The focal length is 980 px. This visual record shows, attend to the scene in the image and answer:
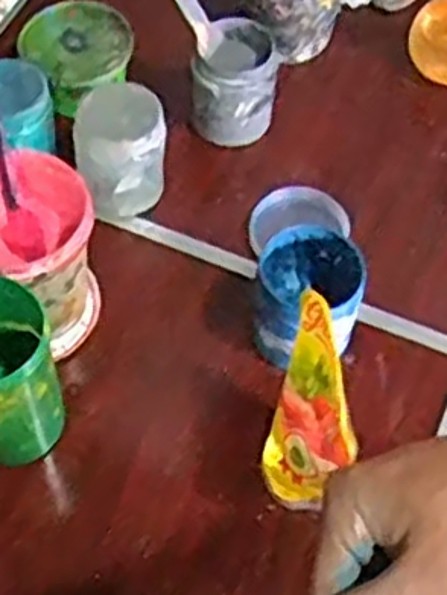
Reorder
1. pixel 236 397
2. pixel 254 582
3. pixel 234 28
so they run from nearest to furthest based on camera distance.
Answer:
pixel 254 582 → pixel 236 397 → pixel 234 28

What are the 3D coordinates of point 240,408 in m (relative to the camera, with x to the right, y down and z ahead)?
(0.015, 0.098, 0.862)

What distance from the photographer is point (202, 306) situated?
91.3cm

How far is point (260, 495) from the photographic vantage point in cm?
79.9

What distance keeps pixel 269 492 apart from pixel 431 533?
1.422 feet

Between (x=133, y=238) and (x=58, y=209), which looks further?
(x=133, y=238)

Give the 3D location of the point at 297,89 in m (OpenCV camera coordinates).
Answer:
(0.078, -0.222, 1.057)

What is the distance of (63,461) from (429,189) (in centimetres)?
48.1

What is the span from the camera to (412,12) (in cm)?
109.0

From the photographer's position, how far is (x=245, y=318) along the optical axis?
89.7cm

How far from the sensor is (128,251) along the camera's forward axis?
37.00 inches

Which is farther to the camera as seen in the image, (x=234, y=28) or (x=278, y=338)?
(x=234, y=28)

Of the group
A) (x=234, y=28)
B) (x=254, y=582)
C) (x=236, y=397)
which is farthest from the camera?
(x=234, y=28)

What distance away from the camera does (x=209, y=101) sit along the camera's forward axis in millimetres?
967

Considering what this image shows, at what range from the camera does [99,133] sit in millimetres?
883

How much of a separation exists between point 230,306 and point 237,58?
247mm

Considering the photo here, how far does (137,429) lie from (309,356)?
0.799 ft

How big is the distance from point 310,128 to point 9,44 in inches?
13.20

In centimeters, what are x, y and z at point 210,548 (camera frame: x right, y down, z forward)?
(-1.1, 20.4, 79.0)

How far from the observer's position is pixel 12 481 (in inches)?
34.13

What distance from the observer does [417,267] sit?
1.132m

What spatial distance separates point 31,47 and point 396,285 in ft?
1.612

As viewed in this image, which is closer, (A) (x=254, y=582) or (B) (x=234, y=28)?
(A) (x=254, y=582)
